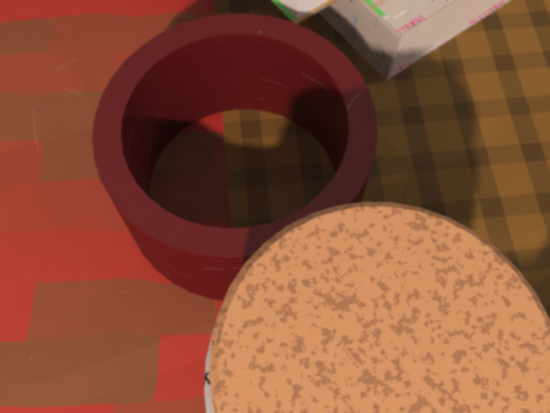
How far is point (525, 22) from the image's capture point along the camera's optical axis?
0.283m

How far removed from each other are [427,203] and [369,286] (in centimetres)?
13.1

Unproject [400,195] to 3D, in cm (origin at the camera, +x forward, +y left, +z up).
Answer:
(24.6, -5.1, 0.4)

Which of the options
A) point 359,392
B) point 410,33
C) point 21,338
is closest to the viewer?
point 359,392

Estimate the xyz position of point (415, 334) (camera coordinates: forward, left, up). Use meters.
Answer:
(0.118, -0.027, -0.025)

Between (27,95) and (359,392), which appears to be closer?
(359,392)

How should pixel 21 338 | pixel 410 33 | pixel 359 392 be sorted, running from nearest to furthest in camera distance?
1. pixel 359 392
2. pixel 21 338
3. pixel 410 33

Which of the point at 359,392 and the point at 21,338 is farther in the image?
the point at 21,338

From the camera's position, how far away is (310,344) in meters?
0.118

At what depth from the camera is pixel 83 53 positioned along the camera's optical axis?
11.06 inches

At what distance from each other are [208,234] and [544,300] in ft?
0.425

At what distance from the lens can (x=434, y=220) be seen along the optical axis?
0.128 m

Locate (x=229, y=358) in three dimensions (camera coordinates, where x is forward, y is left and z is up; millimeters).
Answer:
(117, 9, -29)

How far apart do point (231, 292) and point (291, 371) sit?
0.064ft

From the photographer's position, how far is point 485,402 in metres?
0.113

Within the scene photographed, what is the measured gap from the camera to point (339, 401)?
11.3cm

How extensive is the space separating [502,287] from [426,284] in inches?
0.59

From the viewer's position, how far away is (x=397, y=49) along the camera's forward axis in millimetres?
253

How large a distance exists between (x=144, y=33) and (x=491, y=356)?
0.226 m

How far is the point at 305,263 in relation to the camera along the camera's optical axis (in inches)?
4.90

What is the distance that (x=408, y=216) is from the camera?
5.07 inches

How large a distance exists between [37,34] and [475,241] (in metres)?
0.237
